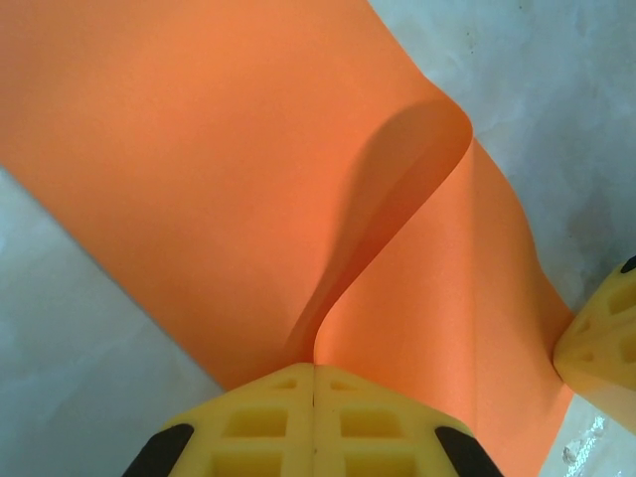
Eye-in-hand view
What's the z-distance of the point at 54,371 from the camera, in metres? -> I'd say 0.077 metres.
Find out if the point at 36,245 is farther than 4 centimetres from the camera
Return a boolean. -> True
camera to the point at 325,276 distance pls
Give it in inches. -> Looks like 3.9 inches.
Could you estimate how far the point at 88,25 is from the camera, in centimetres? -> Around 8.1 centimetres.
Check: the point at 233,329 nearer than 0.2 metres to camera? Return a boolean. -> True
